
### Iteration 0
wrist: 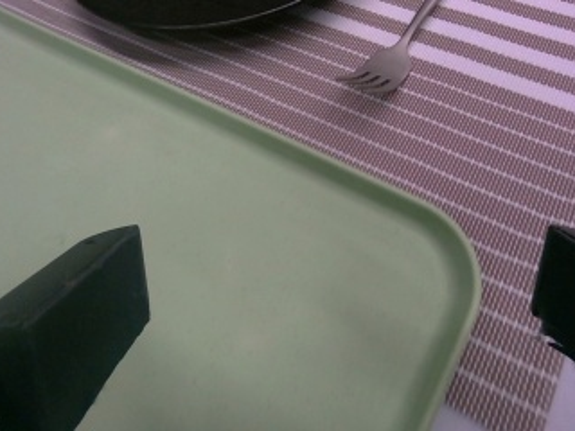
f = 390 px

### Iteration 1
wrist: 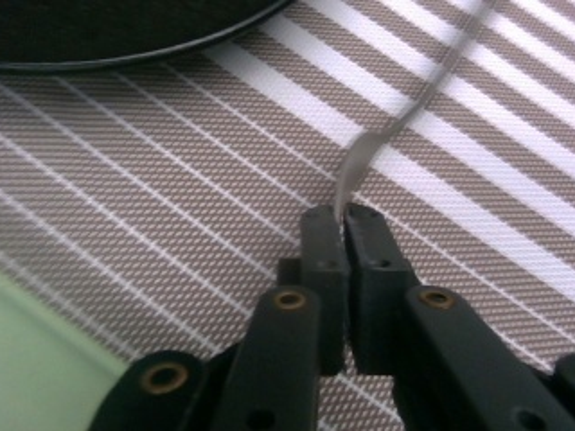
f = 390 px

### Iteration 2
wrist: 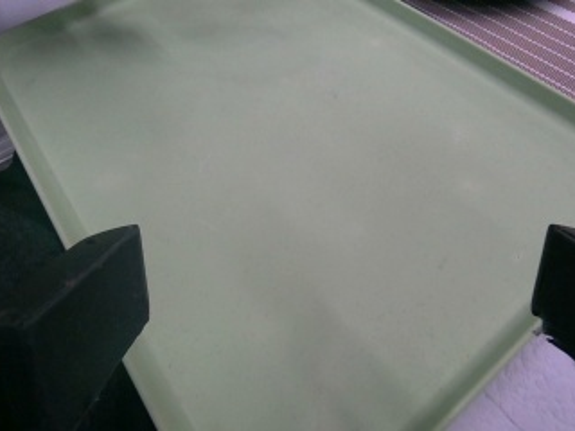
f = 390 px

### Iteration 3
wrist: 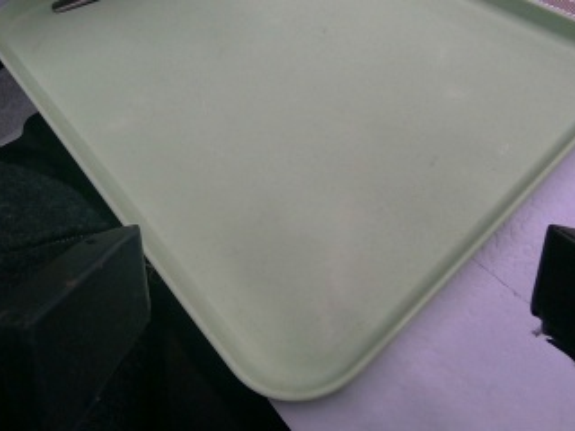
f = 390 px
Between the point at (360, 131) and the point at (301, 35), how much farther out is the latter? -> roughly 47 mm
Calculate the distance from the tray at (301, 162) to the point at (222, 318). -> roughly 92 mm
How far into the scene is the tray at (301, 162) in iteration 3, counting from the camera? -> roughly 215 mm
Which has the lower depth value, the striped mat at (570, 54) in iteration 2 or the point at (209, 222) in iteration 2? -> the point at (209, 222) in iteration 2
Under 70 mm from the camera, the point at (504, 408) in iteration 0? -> no
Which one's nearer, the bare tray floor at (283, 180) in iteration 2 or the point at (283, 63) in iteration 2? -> the bare tray floor at (283, 180) in iteration 2
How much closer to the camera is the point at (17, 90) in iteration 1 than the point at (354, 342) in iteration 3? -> 42 mm
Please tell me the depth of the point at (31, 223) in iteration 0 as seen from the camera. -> roughly 186 mm
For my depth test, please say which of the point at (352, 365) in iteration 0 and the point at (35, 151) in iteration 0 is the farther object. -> the point at (35, 151) in iteration 0
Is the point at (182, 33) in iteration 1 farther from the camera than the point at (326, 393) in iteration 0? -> no
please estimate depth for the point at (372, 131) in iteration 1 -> roughly 135 mm
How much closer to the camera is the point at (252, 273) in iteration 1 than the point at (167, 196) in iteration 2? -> 108 mm
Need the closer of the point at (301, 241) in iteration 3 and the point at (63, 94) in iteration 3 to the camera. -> the point at (301, 241) in iteration 3
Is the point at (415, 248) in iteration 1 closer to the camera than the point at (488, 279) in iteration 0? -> yes
